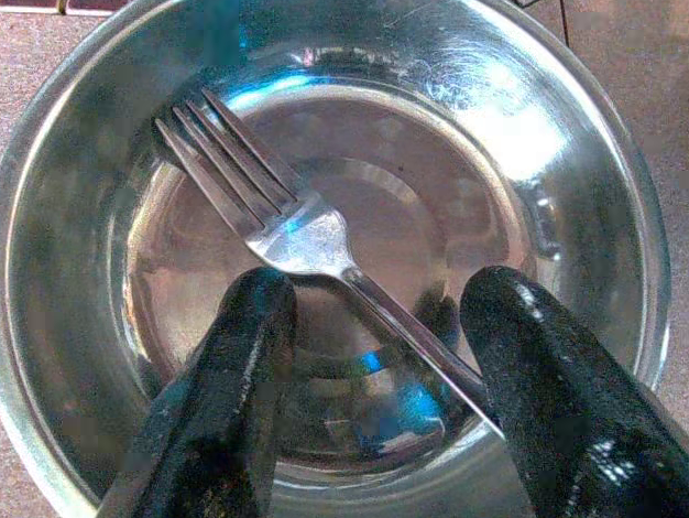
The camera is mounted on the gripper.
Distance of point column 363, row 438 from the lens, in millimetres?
It's roughly 119 mm from the lens.
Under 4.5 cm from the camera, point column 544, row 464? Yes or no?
no
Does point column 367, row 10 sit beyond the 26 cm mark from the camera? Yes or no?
no
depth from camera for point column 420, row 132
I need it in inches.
Estimated at 5.6 in.
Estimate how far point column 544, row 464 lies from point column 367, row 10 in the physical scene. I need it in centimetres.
About 12.3 cm.
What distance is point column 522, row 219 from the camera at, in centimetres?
About 14.0 cm.
